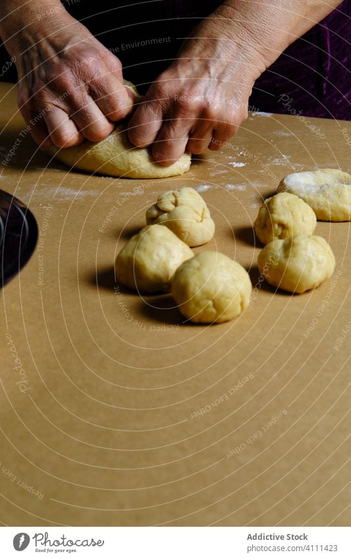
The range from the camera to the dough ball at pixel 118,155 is 94.1 cm.
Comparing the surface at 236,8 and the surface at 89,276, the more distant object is the surface at 236,8.
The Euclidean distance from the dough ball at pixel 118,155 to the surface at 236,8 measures 20.1 cm.
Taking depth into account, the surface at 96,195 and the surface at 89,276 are 14.9 cm apart.
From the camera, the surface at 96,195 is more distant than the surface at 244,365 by 21.4 cm.
